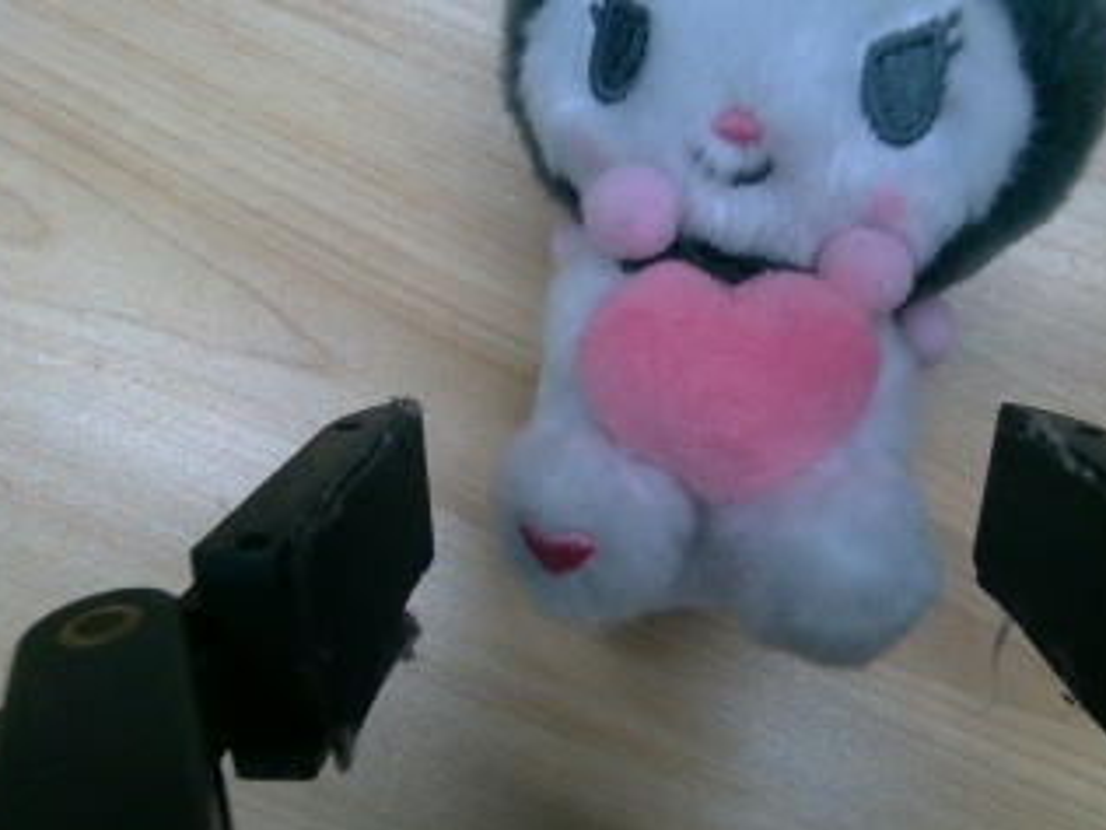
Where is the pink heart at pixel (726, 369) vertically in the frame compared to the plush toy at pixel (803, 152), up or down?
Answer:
Down
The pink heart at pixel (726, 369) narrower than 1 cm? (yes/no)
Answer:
No
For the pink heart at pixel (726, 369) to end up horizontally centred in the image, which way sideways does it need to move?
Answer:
Left
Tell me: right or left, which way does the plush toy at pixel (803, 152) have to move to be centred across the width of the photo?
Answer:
Left
